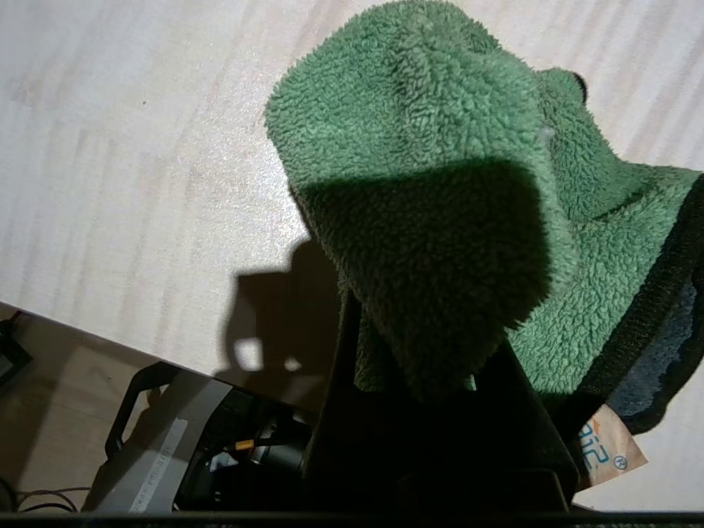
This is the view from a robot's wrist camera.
The actual distance between point 154,282 and point 204,237 is close to 0.025 m.
Point 141,181 appears at a camera distance of 0.175 m.
In this image, the depth of point 154,282 is roughly 0.177 m.
Measured from the camera, point 204,54 is 0.173 m away.
Point 207,237 has a depth from the camera of 0.176 m.
